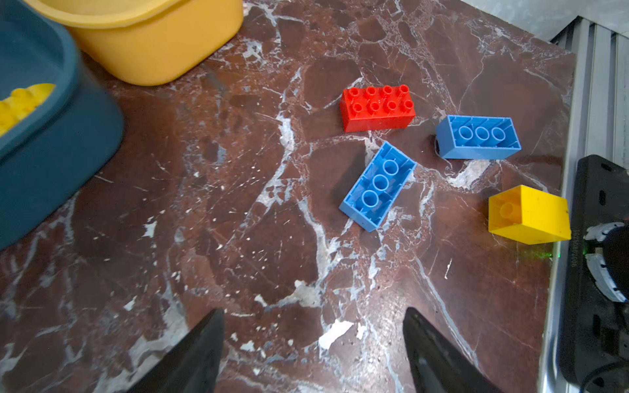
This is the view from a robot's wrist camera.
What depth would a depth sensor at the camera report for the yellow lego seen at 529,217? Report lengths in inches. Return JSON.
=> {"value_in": 6.6}
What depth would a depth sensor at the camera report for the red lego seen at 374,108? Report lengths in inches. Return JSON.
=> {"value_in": 7.9}
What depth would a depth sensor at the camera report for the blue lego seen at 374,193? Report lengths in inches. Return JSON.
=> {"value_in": 6.8}
